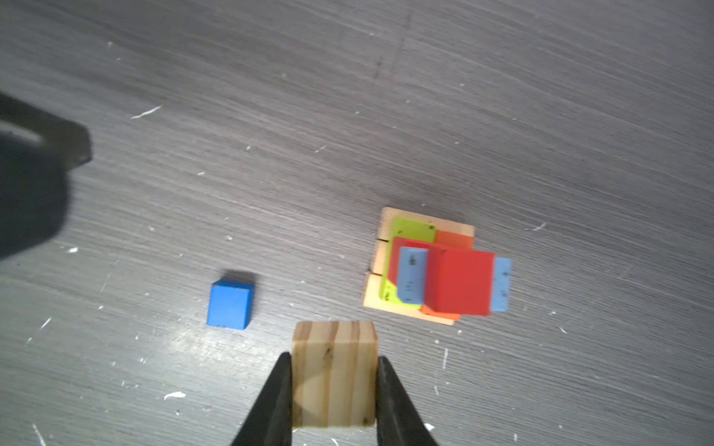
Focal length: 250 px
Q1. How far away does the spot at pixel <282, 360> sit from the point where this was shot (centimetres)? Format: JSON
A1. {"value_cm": 8.2}

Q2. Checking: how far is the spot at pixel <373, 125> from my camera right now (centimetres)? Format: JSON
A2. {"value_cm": 20.6}

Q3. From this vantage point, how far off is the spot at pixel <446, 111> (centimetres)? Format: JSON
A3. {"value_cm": 20.9}

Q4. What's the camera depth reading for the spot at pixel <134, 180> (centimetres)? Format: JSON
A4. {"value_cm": 19.8}

